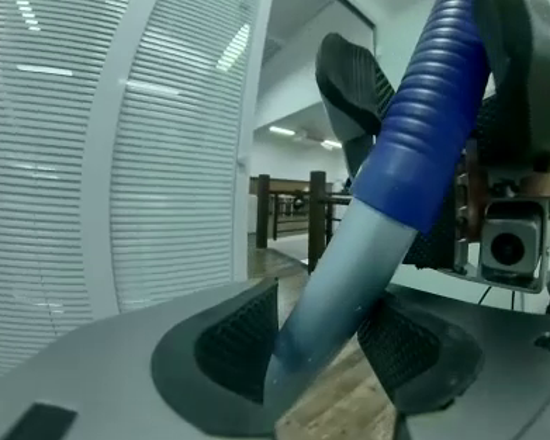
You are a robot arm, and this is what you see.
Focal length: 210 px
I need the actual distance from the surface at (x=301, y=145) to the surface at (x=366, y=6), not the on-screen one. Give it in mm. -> 3550 mm
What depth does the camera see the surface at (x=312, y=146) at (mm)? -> 4582 mm
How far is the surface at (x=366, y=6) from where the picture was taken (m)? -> 0.959 m
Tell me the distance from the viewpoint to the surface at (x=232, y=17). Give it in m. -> 0.632 m
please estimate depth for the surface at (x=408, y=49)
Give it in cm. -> 93.5 cm
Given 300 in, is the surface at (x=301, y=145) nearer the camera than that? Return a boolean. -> True
